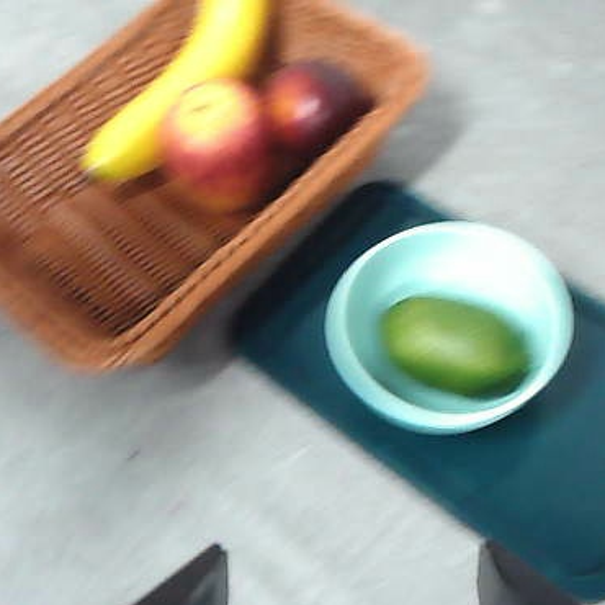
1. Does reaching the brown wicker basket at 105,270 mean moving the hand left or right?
Left
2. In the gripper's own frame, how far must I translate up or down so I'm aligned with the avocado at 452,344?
Down: 0.045 m
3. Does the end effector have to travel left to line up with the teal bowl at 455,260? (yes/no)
No
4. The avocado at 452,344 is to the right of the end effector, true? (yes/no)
Yes
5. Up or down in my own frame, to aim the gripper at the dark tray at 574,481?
Down
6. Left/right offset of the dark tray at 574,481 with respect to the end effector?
Right: 0.120 m
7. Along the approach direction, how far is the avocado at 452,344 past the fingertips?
Approximately 0.264 m
